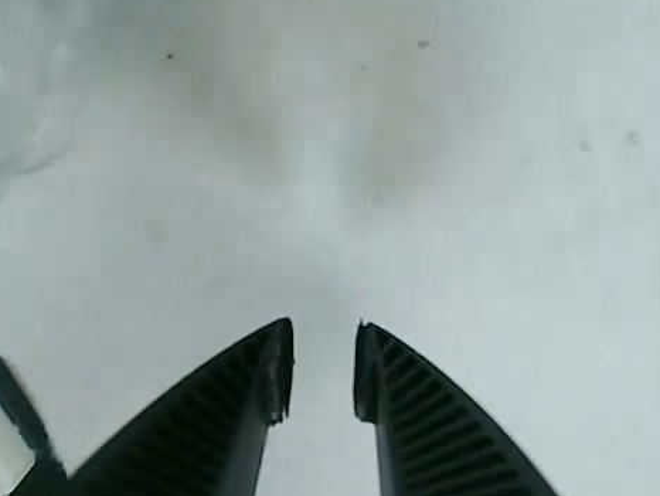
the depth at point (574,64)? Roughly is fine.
0.12 m
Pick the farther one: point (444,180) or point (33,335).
Point (33,335)
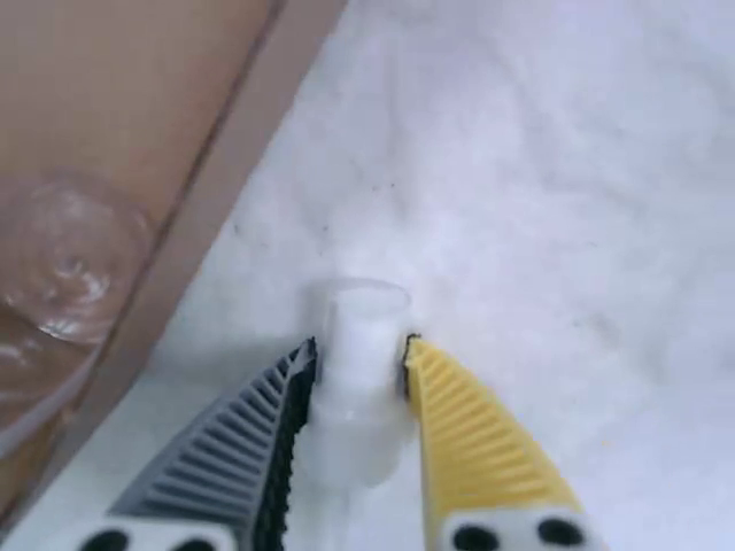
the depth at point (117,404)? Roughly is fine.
0.14 m
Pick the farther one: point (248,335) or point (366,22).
Point (248,335)
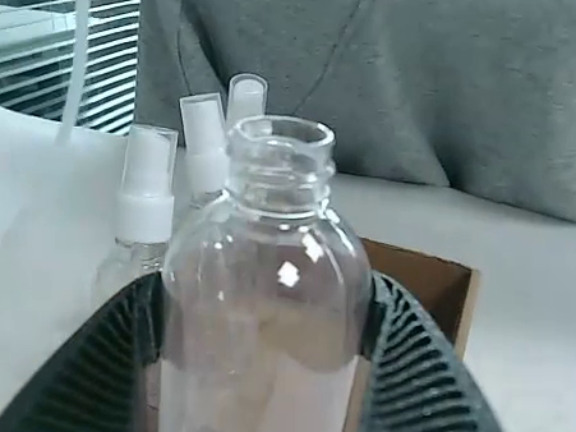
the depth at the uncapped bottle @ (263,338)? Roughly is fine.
0.12 m
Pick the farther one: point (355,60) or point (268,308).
Point (355,60)
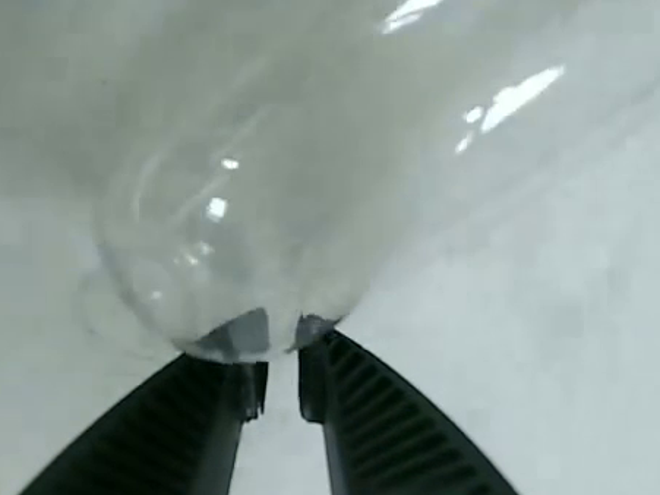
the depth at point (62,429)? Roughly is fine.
0.16 m
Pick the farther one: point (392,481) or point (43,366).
Point (43,366)
